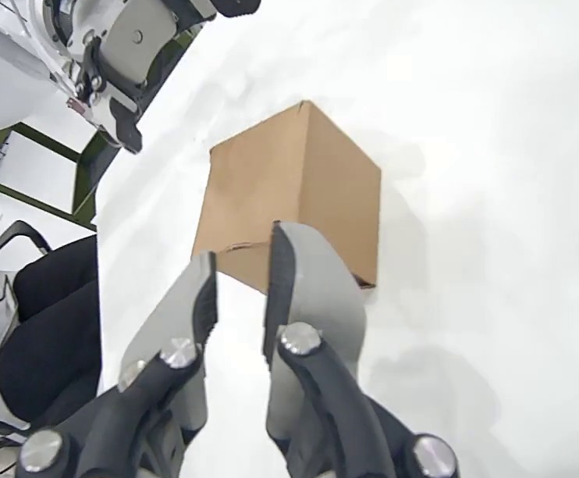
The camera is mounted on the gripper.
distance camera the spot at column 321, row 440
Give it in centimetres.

Approximately 7.1 centimeters.

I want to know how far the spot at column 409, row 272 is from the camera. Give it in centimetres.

About 21.7 centimeters.

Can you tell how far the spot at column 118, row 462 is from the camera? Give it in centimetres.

I'd estimate 5.8 centimeters.

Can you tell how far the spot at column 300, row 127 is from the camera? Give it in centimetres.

The depth is 19.7 centimeters.

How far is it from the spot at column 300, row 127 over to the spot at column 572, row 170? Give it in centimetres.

Straight line: 13.1 centimeters.

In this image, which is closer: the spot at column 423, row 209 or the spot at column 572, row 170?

It looks like the spot at column 572, row 170 is nearer.

